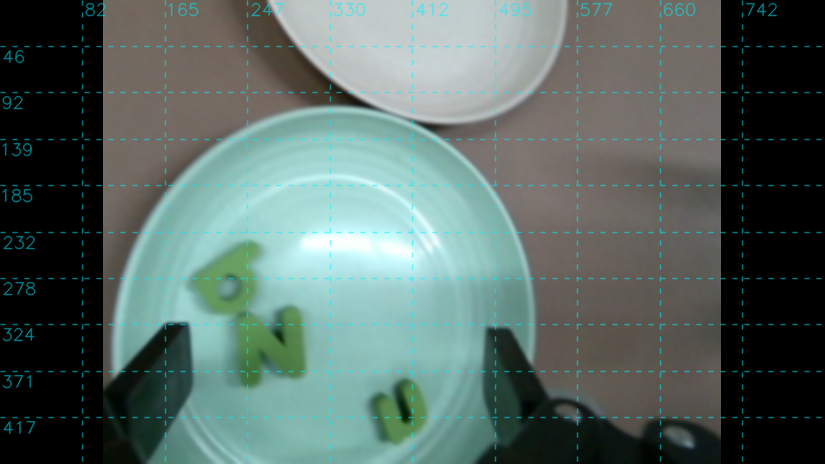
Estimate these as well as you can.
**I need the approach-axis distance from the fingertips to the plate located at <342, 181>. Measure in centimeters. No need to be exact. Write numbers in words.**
ten centimetres

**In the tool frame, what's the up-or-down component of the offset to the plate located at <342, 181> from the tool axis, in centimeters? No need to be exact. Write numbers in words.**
up by four centimetres

